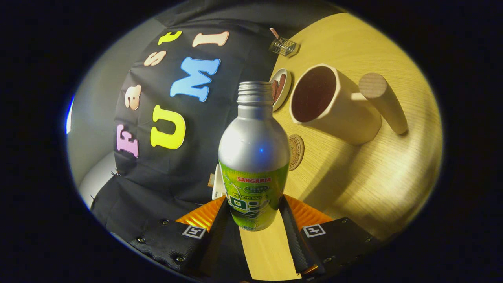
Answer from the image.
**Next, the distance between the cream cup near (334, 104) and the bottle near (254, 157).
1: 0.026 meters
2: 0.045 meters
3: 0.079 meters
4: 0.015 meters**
3: 0.079 meters

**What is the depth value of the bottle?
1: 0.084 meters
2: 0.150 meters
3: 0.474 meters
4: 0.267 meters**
1: 0.084 meters

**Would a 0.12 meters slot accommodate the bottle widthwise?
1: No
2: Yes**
2: Yes

